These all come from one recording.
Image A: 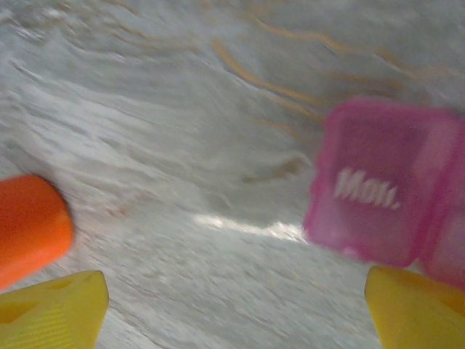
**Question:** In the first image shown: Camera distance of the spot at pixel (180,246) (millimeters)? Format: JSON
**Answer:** {"result_mm": 127}

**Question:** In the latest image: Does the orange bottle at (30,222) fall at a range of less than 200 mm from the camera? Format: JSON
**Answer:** {"result": true}

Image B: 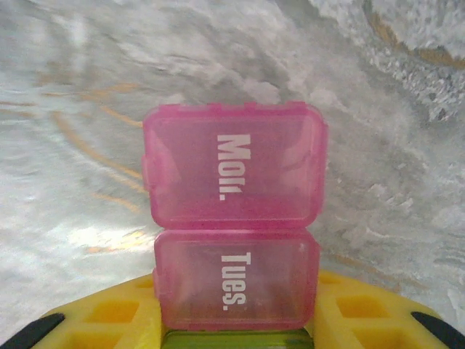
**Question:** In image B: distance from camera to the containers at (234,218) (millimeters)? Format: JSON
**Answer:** {"result_mm": 65}

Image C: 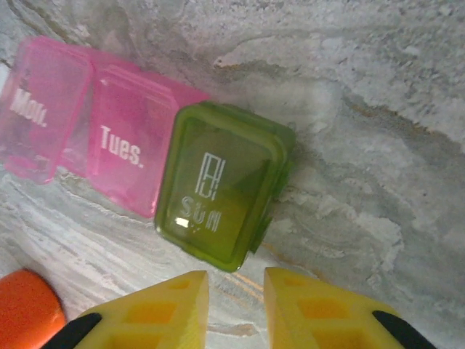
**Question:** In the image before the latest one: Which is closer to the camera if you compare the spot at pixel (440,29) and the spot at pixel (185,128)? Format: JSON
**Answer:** {"result": "spot at pixel (185,128)"}

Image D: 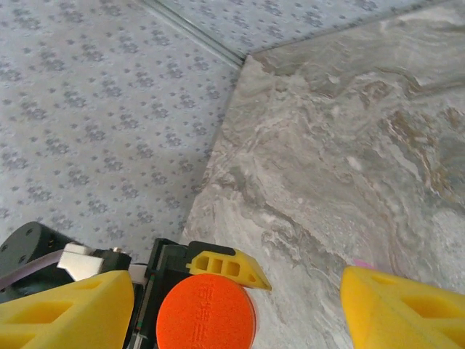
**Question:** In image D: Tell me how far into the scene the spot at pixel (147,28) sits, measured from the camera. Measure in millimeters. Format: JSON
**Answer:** {"result_mm": 715}

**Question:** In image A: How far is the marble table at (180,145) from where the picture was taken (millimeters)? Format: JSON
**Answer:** {"result_mm": 113}

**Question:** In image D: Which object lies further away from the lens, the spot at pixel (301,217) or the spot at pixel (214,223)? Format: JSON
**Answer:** {"result": "spot at pixel (214,223)"}

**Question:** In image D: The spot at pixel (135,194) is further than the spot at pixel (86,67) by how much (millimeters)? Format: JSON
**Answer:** {"result_mm": 116}

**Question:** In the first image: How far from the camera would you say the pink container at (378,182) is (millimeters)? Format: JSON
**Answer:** {"result_mm": 86}

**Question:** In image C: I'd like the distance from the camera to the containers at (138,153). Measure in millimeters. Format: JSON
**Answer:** {"result_mm": 80}

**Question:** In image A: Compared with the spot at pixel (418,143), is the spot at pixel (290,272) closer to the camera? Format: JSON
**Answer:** {"result": false}

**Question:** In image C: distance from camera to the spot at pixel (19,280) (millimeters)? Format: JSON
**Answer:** {"result_mm": 165}

